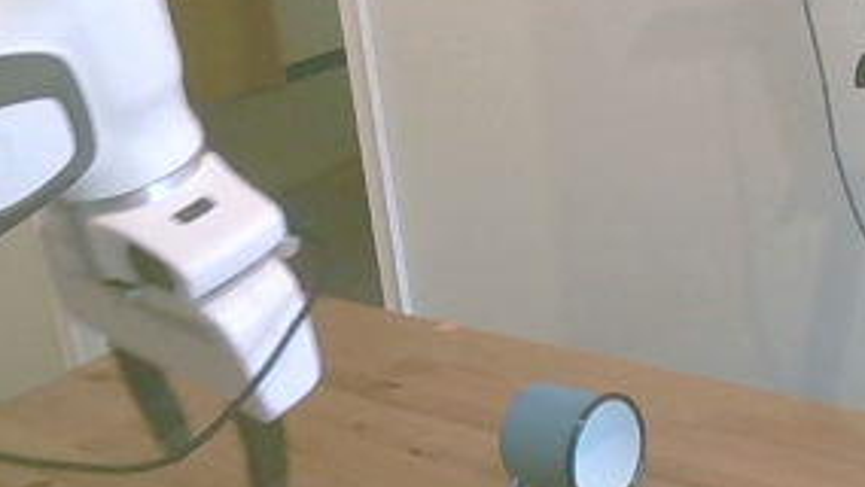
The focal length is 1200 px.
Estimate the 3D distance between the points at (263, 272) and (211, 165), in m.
0.07
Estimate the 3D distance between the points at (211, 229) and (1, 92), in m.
0.12
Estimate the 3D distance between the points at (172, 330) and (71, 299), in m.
0.10
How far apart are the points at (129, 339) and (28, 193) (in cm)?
17.1
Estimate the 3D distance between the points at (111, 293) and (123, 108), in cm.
14.2
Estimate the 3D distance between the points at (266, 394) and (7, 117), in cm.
18.5
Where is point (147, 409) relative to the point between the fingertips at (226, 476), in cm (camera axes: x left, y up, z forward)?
4.9, 3.9, 0.7
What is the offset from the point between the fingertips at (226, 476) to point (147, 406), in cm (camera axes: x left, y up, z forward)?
4.8, 4.1, 0.5
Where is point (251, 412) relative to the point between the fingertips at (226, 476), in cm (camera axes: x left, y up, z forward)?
-2.7, 5.6, -8.0
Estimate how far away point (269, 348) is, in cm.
58.6
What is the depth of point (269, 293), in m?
0.59
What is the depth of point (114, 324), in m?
0.68
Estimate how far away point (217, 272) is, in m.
0.57
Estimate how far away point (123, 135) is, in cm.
57.3
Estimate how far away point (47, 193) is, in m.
0.53
